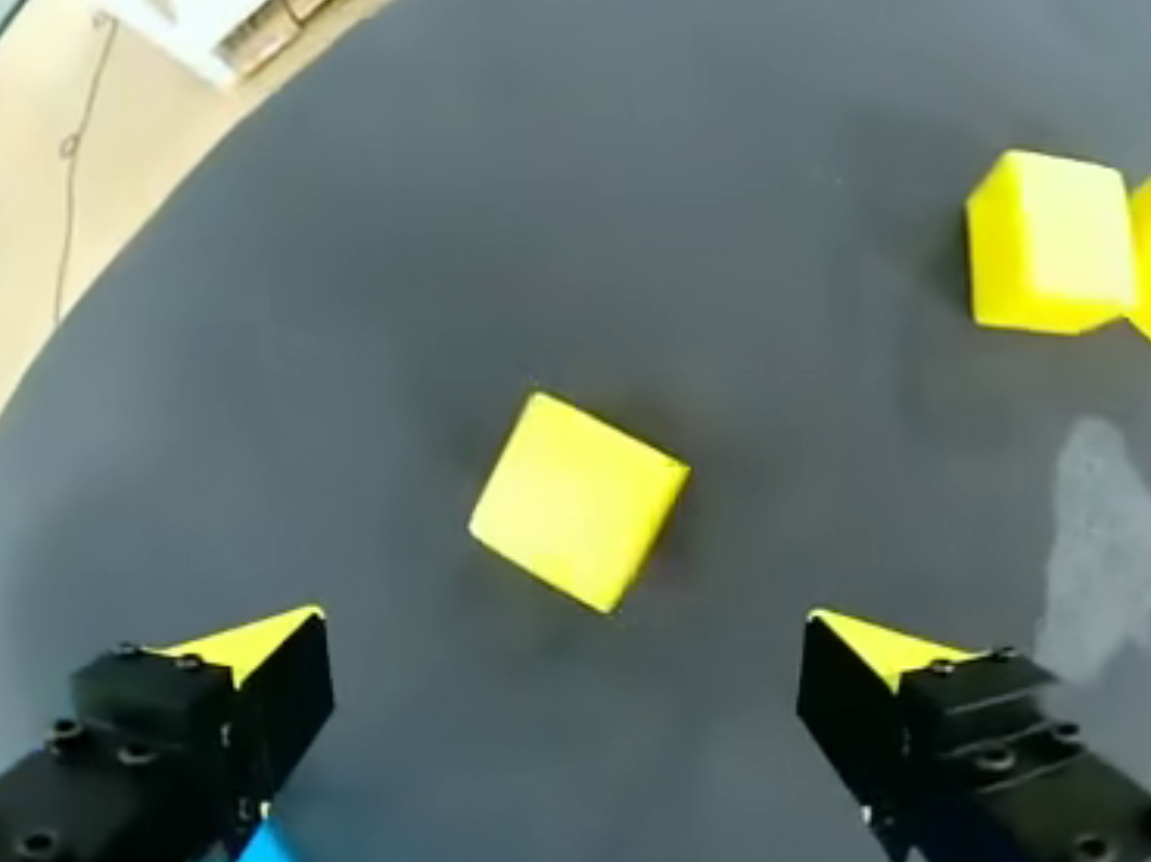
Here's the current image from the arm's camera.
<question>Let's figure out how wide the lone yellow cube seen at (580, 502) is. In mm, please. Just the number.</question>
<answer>32</answer>
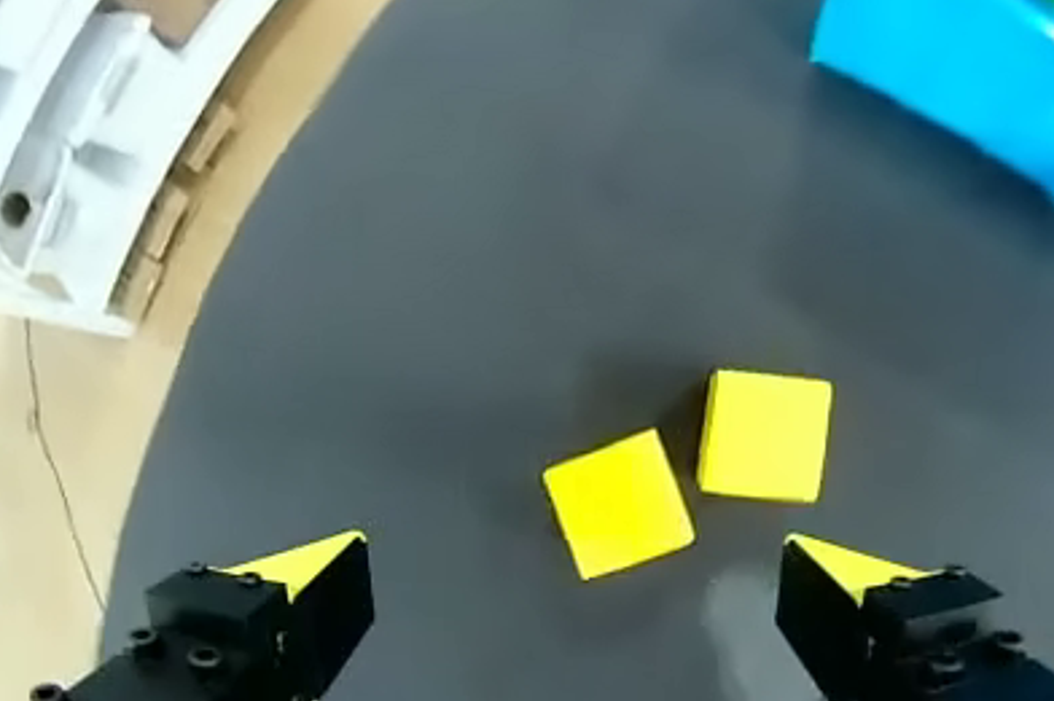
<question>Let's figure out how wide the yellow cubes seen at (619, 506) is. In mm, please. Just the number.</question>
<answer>32</answer>
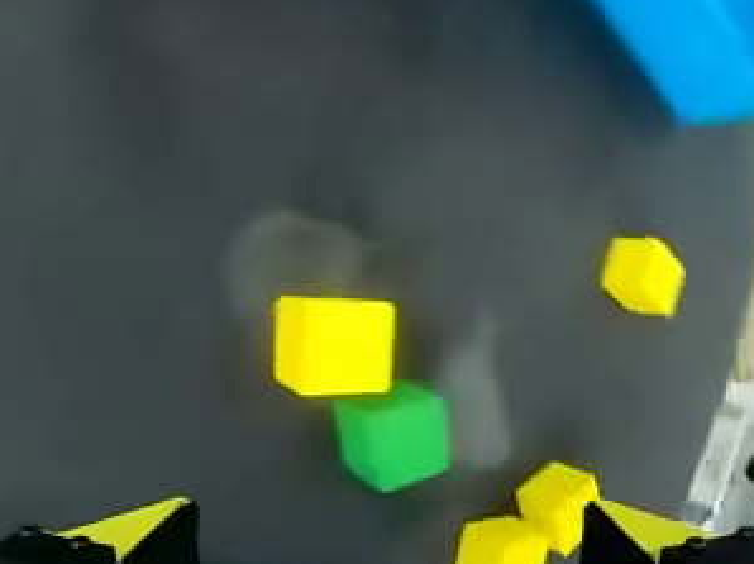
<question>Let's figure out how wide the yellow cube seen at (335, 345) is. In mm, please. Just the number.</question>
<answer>39</answer>
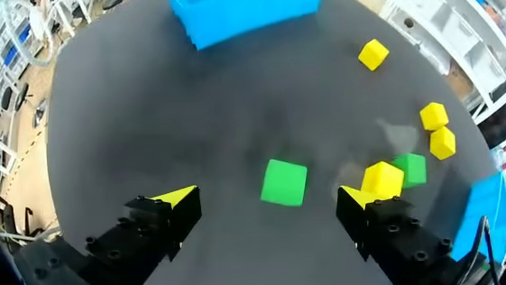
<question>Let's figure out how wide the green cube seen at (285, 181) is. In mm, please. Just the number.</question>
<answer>30</answer>
